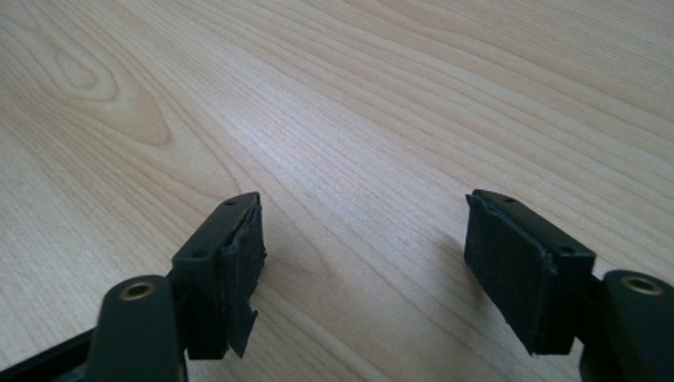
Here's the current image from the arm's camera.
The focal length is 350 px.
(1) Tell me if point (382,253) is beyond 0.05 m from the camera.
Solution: yes
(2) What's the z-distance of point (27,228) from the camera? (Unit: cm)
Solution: It's 11.3 cm away.
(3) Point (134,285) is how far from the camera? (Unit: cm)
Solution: Looks like 6.3 cm.
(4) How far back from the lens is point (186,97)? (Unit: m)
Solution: Approximately 0.142 m.
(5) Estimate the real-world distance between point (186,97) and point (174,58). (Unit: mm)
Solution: About 28 mm apart.
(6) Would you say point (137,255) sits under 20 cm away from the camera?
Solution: yes
